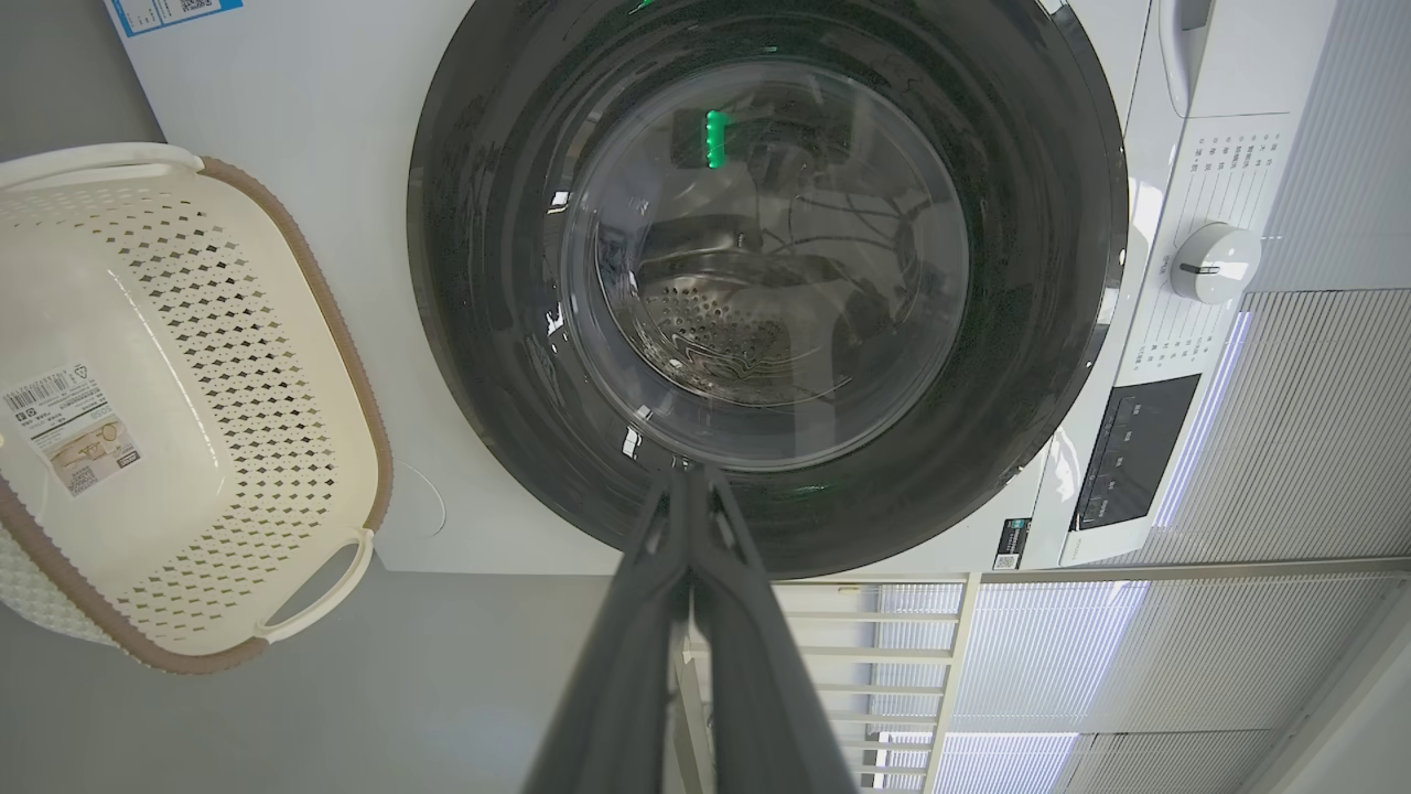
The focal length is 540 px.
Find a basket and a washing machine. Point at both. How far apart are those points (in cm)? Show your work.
Basket: pixel (198, 461), depth ~ 39.7 cm
Washing machine: pixel (742, 235), depth ~ 38.4 cm
Gap across the image ~ 44.6 cm
Depth gap = 39.7 - 38.4 = 1.3 cm
Total distance = sqrt(gap across the image**2 + depth gap**2) = sqrt(44.6**2 + 1.3**2) = 44.6 cm
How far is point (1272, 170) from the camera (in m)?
0.313
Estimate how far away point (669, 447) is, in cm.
44.1
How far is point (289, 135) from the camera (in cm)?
35.1
